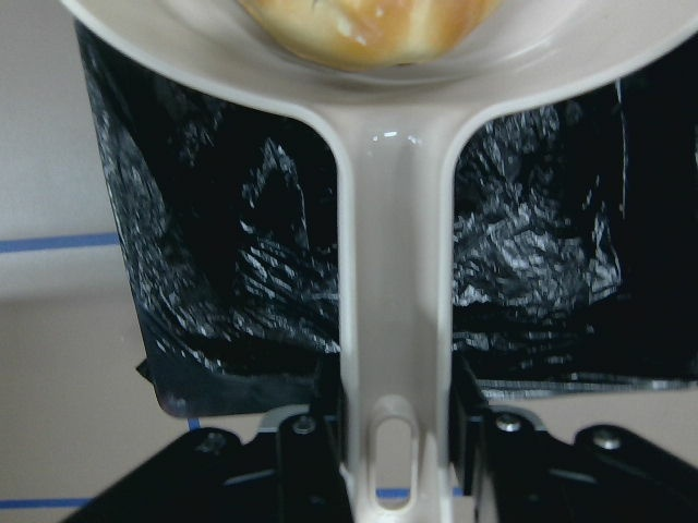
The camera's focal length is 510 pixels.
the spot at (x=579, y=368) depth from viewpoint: 11.5in
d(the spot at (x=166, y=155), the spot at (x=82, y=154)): 5.4in
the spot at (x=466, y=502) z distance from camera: 9.6in
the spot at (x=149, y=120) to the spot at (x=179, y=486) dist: 9.1in
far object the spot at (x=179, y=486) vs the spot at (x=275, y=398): The spot at (x=275, y=398)
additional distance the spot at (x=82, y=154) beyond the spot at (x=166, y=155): 3.7in
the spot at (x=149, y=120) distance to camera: 10.8in
